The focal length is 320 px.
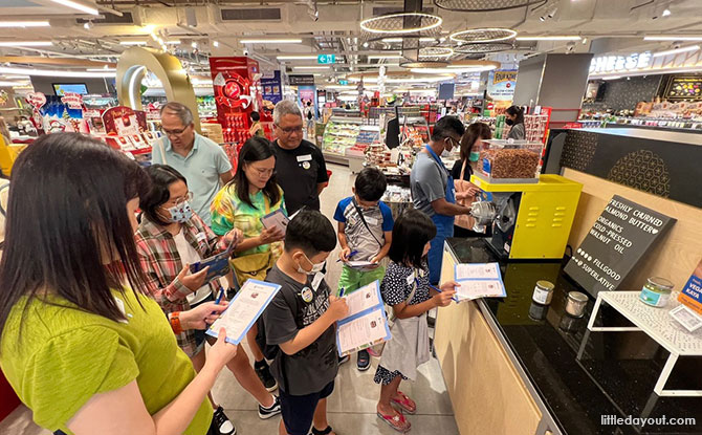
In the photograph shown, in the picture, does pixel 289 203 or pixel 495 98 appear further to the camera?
pixel 495 98

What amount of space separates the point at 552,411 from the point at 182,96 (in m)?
4.13

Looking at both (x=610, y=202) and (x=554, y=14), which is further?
(x=554, y=14)

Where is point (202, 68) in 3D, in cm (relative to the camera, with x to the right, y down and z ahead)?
(-680, -682, 1467)

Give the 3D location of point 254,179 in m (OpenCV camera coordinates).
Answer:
(-0.60, -0.23, 1.98)

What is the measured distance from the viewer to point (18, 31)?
7684mm

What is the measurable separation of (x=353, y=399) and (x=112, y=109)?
3.25 meters

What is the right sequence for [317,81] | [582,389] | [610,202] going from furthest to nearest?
[317,81] → [610,202] → [582,389]

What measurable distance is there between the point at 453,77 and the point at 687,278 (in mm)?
18094

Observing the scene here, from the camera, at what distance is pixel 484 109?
11617 millimetres

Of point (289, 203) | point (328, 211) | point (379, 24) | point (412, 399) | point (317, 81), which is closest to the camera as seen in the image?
point (412, 399)

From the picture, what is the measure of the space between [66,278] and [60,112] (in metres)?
3.80

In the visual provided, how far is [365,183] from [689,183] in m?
1.55

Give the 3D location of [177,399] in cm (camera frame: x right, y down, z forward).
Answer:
(-47, 49, 87)

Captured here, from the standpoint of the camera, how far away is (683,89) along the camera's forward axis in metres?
12.1

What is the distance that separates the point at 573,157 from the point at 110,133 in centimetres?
383

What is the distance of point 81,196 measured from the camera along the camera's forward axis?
2.16 feet

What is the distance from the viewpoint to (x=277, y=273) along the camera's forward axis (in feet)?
4.64

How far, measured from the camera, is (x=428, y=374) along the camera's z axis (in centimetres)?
243

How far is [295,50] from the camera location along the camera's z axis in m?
12.9

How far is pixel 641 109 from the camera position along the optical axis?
37.7 ft

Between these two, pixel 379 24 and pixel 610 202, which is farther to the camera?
pixel 379 24

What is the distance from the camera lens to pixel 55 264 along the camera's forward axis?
0.65 m
